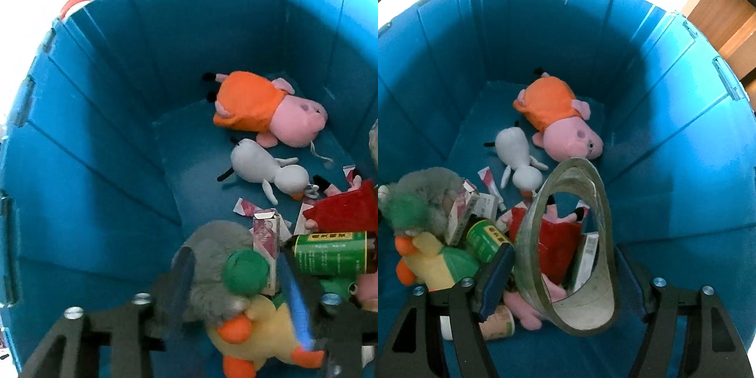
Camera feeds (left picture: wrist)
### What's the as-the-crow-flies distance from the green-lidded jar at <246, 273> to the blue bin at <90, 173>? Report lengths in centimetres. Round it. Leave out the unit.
18

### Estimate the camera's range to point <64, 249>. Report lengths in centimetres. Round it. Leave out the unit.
15

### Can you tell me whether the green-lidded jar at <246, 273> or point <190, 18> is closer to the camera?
green-lidded jar at <246, 273>

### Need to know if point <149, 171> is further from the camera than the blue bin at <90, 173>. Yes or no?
Yes

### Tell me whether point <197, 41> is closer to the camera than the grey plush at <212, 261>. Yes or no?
No

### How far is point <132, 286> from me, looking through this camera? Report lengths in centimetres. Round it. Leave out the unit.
20

